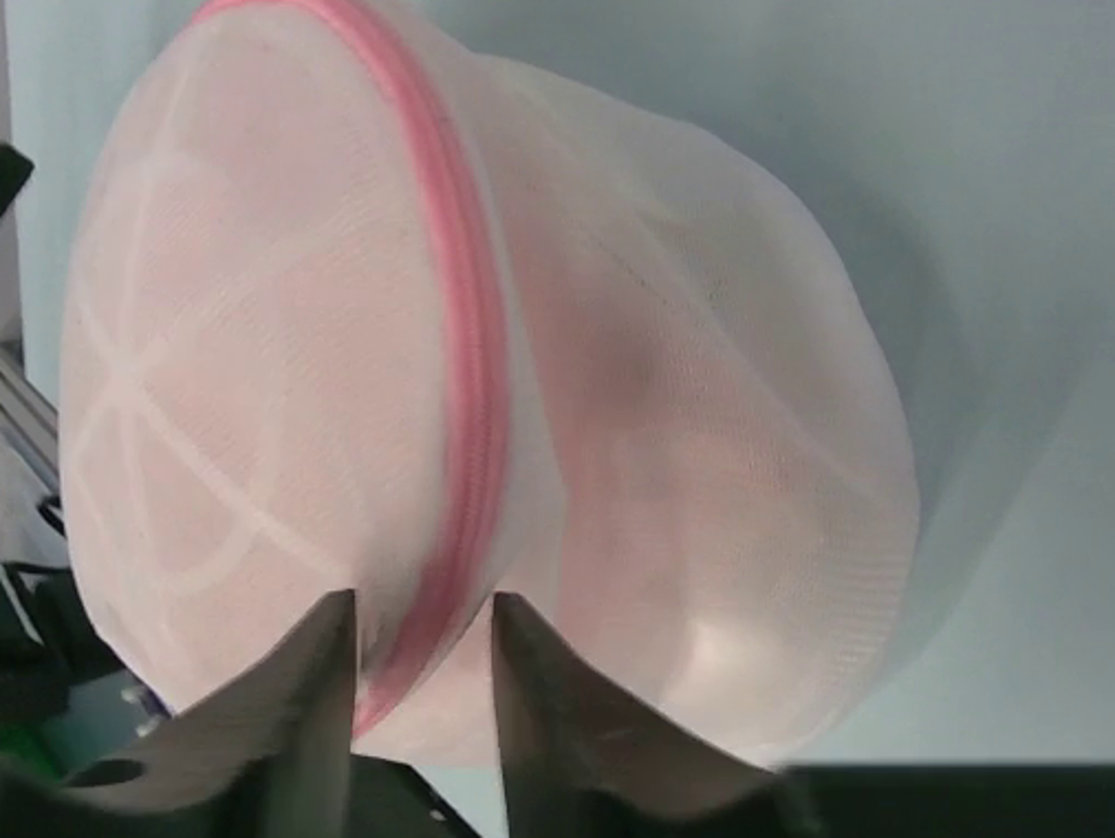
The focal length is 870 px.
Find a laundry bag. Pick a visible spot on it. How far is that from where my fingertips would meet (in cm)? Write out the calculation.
Where the fingertips would meet: at (423, 604), depth: about 14.9 cm
Laundry bag: at (245, 369), depth: about 15.4 cm
Forward = object depth - fingertip depth = 15.4 - 14.9 = 0.5 cm
Right of the fingertips: about -3.2 cm
Down from the fingertips: about -4.1 cm
Straight-line distance = sqrt(forward^2 + right^2 + down^2) = sqrt(0.5^2 + (-3.2)^2 + (-4.1)^2) = 5.2 cm
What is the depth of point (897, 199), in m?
0.18
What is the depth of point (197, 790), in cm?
6.4
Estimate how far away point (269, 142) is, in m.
0.14
